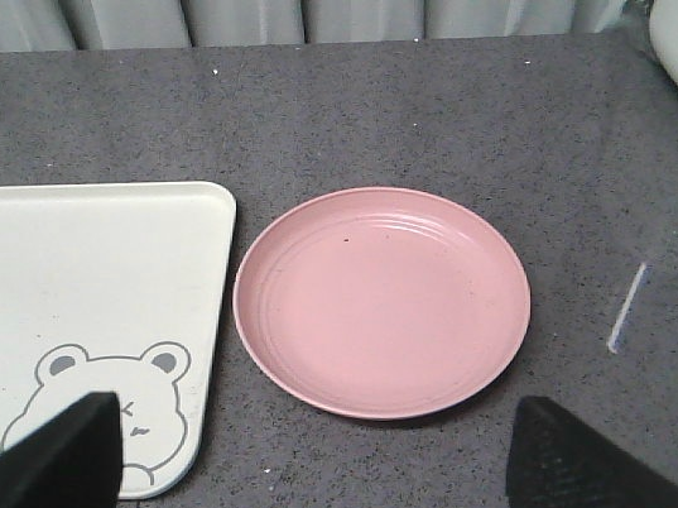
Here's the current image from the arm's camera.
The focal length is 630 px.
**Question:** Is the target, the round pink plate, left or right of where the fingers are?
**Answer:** right

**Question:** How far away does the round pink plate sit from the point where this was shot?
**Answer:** 17.8 in

